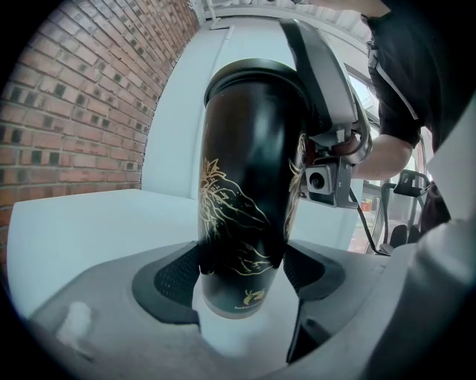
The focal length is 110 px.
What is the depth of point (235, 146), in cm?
6.8
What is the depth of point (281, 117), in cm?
6.4
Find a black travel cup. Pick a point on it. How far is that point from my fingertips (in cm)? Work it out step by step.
Where the fingertips would meet: at (248, 238), depth ≈ 11.0 cm
Black travel cup: at (253, 144), depth ≈ 6.6 cm
Forward = object depth − fingertip depth = 6.6 − 11.0 = -4.4 cm
Right of the fingertips ≈ 0.0 cm
Down from the fingertips ≈ -8.0 cm
Straight-line distance = √(forward² + right² + down²) = √((-4.4)² + 0.0² + (-8.0)²) = 9.1 cm
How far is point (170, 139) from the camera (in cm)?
56.5
